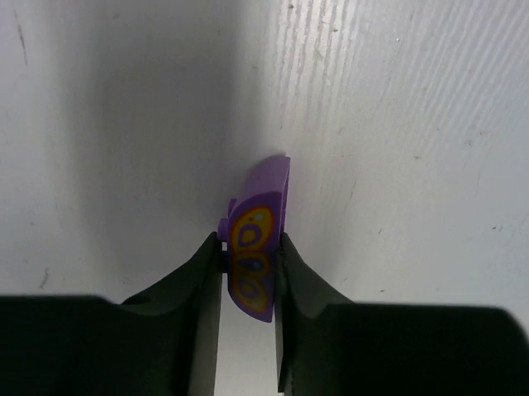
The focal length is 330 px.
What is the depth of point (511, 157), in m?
0.144
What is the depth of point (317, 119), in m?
0.130
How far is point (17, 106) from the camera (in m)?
0.120
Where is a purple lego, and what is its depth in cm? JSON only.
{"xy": [252, 227], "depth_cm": 11.9}
